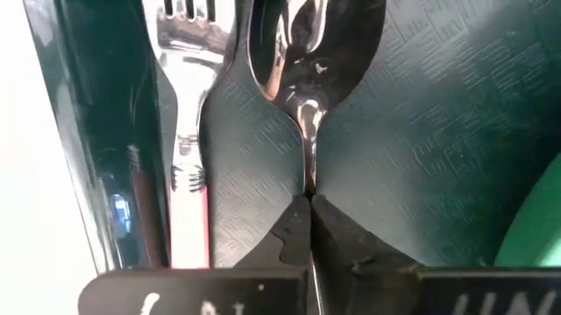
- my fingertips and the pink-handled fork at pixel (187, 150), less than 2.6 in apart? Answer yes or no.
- Yes
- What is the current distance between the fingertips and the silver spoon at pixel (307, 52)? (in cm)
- Around 5.7 cm
